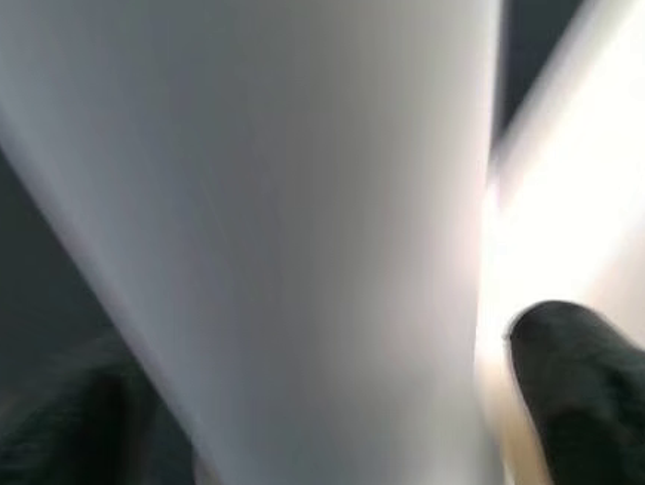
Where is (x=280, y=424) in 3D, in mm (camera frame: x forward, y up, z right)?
(70, -22, -5)

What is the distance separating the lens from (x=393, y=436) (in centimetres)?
7.5

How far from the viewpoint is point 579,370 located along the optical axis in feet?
0.253

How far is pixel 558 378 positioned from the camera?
0.257 ft

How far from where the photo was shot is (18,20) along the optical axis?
59 mm

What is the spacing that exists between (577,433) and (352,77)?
50 millimetres

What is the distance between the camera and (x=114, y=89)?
63 millimetres

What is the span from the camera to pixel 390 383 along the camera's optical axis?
0.232ft

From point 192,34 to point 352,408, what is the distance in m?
0.044

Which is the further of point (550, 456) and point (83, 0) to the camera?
point (550, 456)

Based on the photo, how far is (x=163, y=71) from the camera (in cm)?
6.2

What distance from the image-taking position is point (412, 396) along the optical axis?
0.244 ft

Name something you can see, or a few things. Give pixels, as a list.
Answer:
- leg (301,220)

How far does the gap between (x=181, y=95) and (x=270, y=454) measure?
0.044 metres

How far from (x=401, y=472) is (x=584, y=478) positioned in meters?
0.023

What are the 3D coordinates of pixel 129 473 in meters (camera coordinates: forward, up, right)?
(0.073, -0.029, -0.024)
